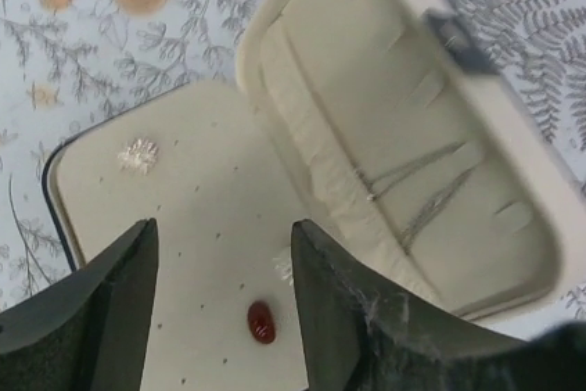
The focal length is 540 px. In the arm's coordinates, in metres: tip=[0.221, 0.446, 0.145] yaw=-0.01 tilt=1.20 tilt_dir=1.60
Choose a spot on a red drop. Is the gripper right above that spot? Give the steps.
Red drop: at (261, 323)
Going straight down, the gripper lands at: (250, 277)
Gap right in the picture ≈ 0.004 m
Gap up in the picture ≈ -0.020 m
Picture right, in the arm's axes = (cos(yaw), sin(yaw)) = (cos(-0.01), sin(-0.01)) = (1.000, -0.010)
Picture up, in the arm's axes = (-sin(yaw), cos(yaw)) = (0.010, 1.000)
Move = gap right × picture right + gap up × picture up = 0.004 × (1.000, -0.010) + (-0.020) × (0.010, 1.000) = (0.004, -0.020) m
Goal = tip + move = (0.221, 0.446) + (0.004, -0.020) = (0.225, 0.426) m
Length of the move = √(0.004² + (-0.020)²) = 0.02040 m
Lined up (within 0.02 m)? 0.02040 ≥ 0.02, so no
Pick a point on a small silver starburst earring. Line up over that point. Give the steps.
Small silver starburst earring: at (137, 158)
Going straight down, the gripper lands at: (250, 277)
Gap right in the picture ≈ -0.054 m
Gap up in the picture ≈ 0.057 m
Picture right, in the arm's axes = (cos(yaw), sin(yaw)) = (cos(-0.01), sin(-0.01)) = (1.000, -0.010)
Picture up, in the arm's axes = (-sin(yaw), cos(yaw)) = (0.010, 1.000)
Move = gap right × picture right + gap up × picture up = -0.054 × (1.000, -0.010) + 0.057 × (0.010, 1.000) = (-0.053, 0.058) m
Goal = tip + move = (0.221, 0.446) + (-0.053, 0.058) = (0.168, 0.504) m
Length of the move = √((-0.053)² + 0.058²) = 0.079 m
Lined up before moving (within 0.02 m)? 0.079 ≥ 0.02, so no
